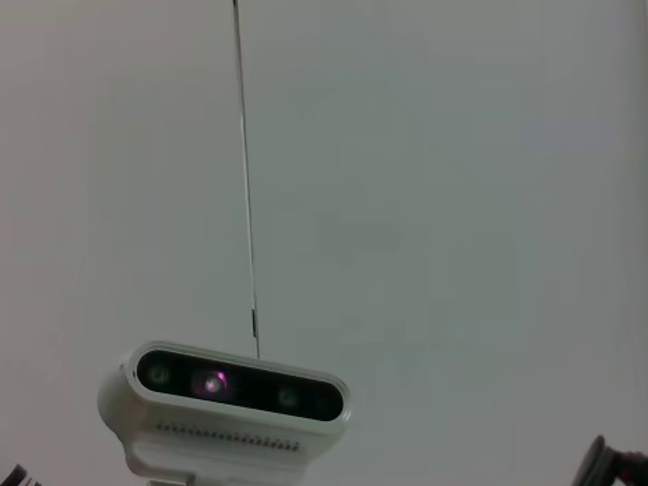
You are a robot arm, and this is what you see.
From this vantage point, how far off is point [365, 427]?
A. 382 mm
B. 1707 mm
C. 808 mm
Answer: C. 808 mm
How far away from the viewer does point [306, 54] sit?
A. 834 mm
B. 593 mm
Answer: A. 834 mm
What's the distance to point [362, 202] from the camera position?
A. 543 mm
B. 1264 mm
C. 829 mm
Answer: C. 829 mm
